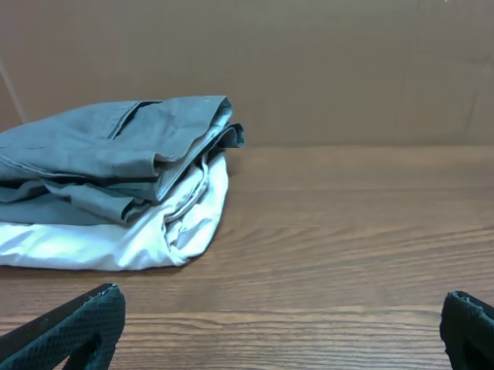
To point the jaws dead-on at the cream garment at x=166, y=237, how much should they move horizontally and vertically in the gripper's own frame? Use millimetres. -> Go 121 millimetres left and 125 millimetres down.
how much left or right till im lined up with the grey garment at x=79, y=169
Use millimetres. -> Close to 185 millimetres left.
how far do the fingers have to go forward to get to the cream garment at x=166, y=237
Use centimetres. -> Estimated 21.1 centimetres.
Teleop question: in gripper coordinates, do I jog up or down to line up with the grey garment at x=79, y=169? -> Go down.
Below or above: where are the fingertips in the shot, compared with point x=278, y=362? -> In the shot, the fingertips are above point x=278, y=362.
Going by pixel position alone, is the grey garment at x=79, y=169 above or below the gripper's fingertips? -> The grey garment at x=79, y=169 appears above the gripper's fingertips in the image.
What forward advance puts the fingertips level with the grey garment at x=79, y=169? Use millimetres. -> About 204 millimetres along the axis.
